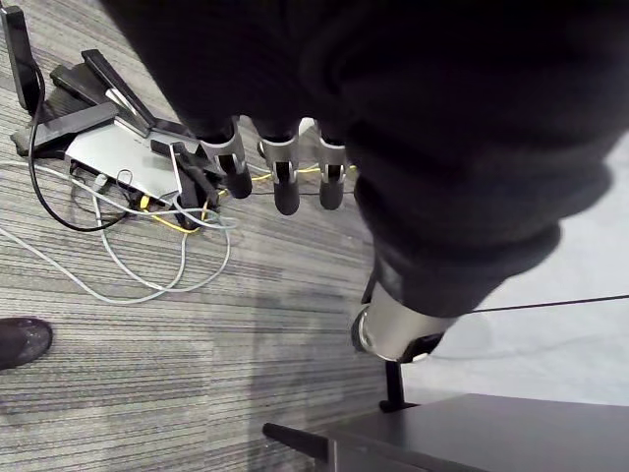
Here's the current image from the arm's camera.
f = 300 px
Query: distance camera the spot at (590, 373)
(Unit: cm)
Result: About 60.9 cm.
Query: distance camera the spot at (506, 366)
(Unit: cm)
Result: About 72.9 cm.
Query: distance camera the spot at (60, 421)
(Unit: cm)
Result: About 48.1 cm.
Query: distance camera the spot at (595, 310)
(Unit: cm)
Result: About 62.4 cm.
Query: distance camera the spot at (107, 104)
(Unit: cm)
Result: About 58.0 cm.
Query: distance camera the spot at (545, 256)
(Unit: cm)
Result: About 7.2 cm.
